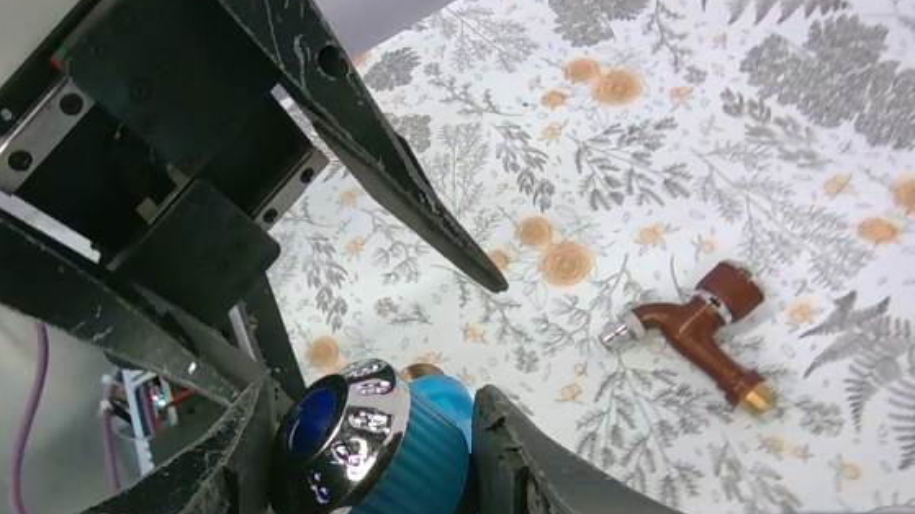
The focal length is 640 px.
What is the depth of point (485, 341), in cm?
50.0
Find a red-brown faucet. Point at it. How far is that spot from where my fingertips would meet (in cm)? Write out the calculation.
Where the fingertips would meet: at (379, 400), depth ≈ 14.9 cm
Red-brown faucet: at (727, 297), depth ≈ 42.2 cm
Forward = object depth − fingertip depth = 42.2 − 14.9 = 27.3 cm
Right of the fingertips ≈ 22.7 cm
Down from the fingertips ≈ -3.6 cm
Distance = √(forward² + right² + down²) = √(27.3² + 22.7² + (-3.6)²) = 35.7 cm
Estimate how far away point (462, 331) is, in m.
0.510
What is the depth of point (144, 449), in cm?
55.6
